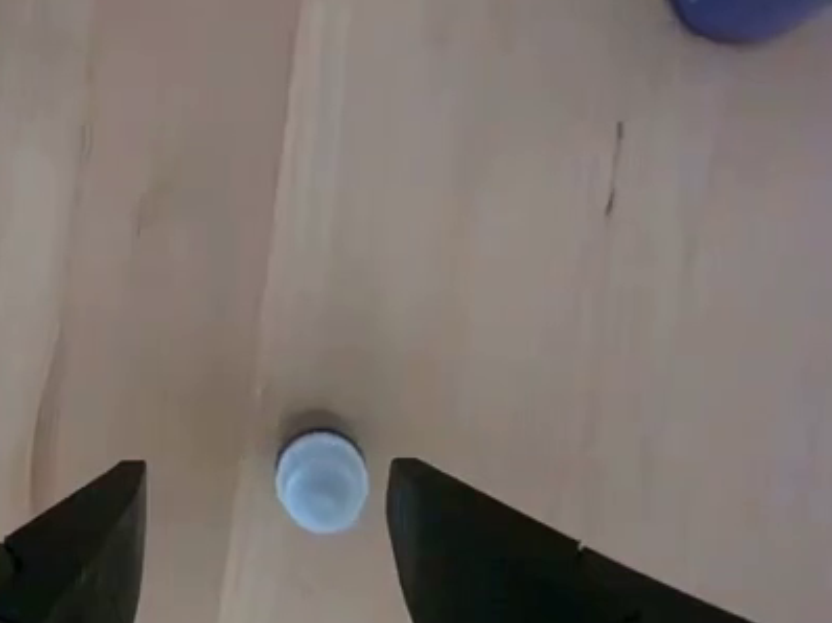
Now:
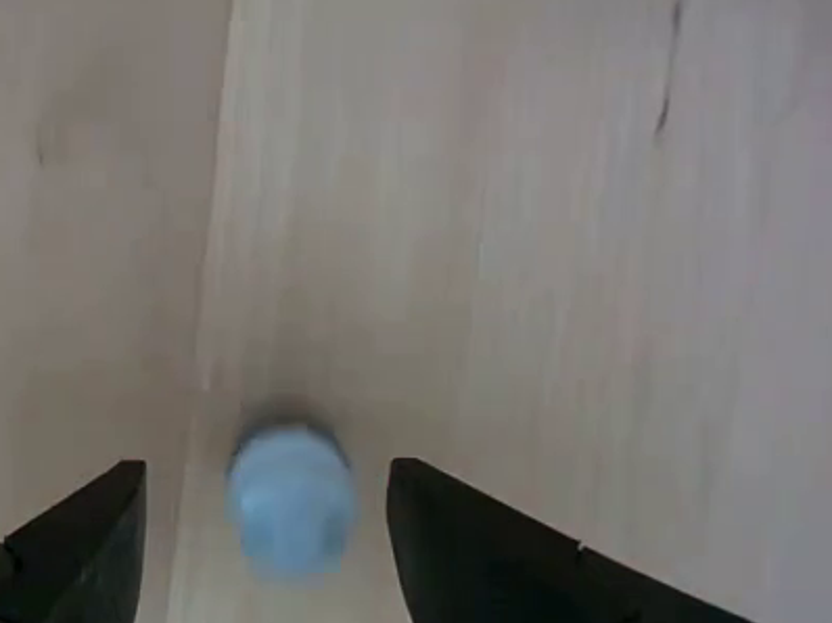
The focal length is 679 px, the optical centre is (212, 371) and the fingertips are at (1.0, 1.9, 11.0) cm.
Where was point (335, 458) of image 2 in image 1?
[355, 454]
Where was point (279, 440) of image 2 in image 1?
[313, 439]
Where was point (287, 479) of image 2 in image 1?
[319, 469]
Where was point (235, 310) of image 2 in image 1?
[281, 340]
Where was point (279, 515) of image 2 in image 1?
[314, 495]
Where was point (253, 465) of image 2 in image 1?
[294, 457]
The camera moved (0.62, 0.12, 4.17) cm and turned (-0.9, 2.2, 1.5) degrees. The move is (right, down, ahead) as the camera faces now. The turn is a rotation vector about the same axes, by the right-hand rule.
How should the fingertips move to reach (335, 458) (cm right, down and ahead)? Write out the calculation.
In image 1: (355, 454)
Lens distortion: small
Without the rotation = (355, 454) rotated by (0.9, -2.2, -1.5) degrees = (330, 439)
Shift in y = 439 - 458 = -19 px
Pixels from centre = 439 - 371 = 68 px
Depth = (focal length · move down - pixels from centre · move ahead) / shift = (679 · 0.12 - 68 · 4.17) / (-19) = (81.48 - 283.56) / (-19) = -202.08 / (-19) = 10.6 cm
Right of the camera = (x - centre x) · depth / focal length = (335 - 212) · 10.6 / 679 = 1.9 cm
Down from the camera = (y - centre y) · depth / focal length = (458 - 371) · 10.6 / 679 = 1.4 cm
From the fingertips = (right, down, depth) - fingertips = (1.9, 1.4, 10.6) - (1.0, 1.9, 11.0) = (0.9, -0.5, -0.4) cm
Between the fingers? yes
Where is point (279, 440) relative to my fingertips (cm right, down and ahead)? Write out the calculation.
In image 1: (313, 439)
Lens distortion: small
Without the rotation = (313, 439) rotated by (0.9, -2.2, -1.5) degrees = (288, 426)
Shift in y = 426 - 440 = -14 px
Pixels from centre = 426 - 371 = 55 px
Depth = (focal length · move down - pixels from centre · move ahead) / shift = (679 · 0.12 - 55 · 4.17) / (-14) = (81.48 - 229.35) / (-14) = -147.87 / (-14) = 10.6 cm
Right of the camera = (x - centre x) · depth / focal length = (279 - 212) · 10.6 / 679 = 1.0 cm
Down from the camera = (y - centre y) · depth / focal length = (440 - 371) · 10.6 / 679 = 1.1 cm
From the fingertips = (right, down, depth) - fingertips = (1.0, 1.1, 10.6) - (1.0, 1.9, 11.0) = (0.0, -0.8, -0.4) cm
Between the fingers? yes
